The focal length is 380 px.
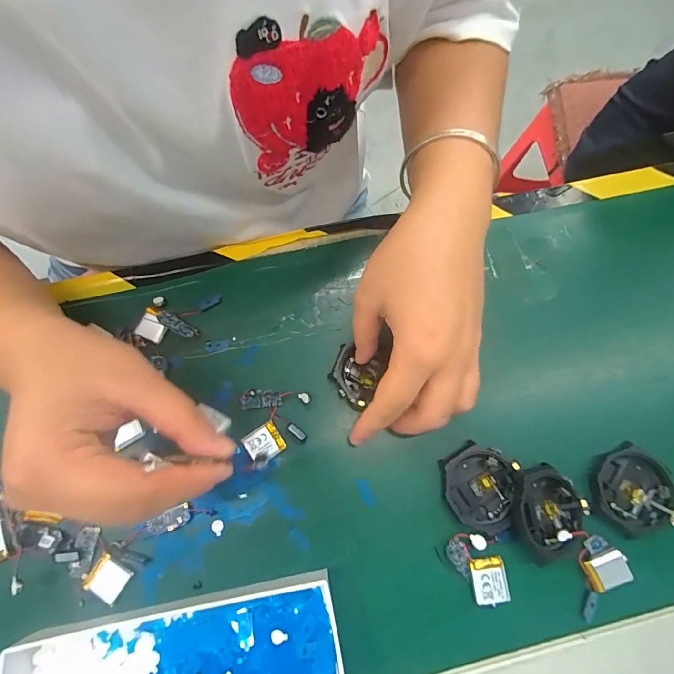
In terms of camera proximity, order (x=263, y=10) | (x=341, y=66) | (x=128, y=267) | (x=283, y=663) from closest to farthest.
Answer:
1. (x=263, y=10)
2. (x=341, y=66)
3. (x=283, y=663)
4. (x=128, y=267)

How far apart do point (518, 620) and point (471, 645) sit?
33 mm

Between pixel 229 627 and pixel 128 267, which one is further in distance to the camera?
pixel 128 267

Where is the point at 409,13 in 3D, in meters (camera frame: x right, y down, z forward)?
(0.041, -0.183, 0.215)

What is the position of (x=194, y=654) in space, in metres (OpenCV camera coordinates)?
(-0.082, 0.182, 0.218)

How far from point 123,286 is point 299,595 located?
247 mm

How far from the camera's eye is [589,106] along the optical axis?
2.347 feet

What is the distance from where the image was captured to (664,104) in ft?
1.61

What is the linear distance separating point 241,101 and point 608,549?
12.86 inches

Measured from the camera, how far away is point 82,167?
19.3cm

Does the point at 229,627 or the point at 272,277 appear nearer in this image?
the point at 229,627

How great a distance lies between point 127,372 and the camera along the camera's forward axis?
176mm

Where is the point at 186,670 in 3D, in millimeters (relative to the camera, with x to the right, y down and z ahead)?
(-85, 188, 215)

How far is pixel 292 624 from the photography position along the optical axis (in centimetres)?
22.3

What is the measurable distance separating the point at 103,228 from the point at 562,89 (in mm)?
851

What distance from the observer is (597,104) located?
711 mm

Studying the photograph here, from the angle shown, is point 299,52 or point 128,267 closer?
point 299,52

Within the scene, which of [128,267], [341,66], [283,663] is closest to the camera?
[341,66]

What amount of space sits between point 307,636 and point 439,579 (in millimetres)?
85

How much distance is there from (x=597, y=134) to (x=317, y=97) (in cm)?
60.2

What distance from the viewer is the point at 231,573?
0.23m

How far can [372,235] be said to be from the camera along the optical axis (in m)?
0.30

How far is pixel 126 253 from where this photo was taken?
275 mm
